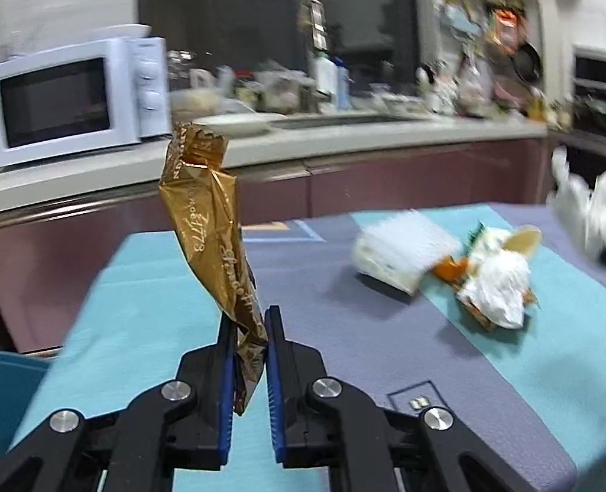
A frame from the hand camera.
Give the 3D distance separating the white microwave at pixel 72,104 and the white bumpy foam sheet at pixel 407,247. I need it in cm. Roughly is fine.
72 cm
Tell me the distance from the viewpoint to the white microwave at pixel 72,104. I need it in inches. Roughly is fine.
25 in
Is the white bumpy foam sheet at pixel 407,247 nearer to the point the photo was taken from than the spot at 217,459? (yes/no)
No
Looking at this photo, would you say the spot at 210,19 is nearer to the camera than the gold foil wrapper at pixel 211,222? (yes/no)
No
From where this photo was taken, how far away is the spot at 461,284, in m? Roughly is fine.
0.38 m
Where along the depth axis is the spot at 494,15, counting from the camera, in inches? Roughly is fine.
70 in
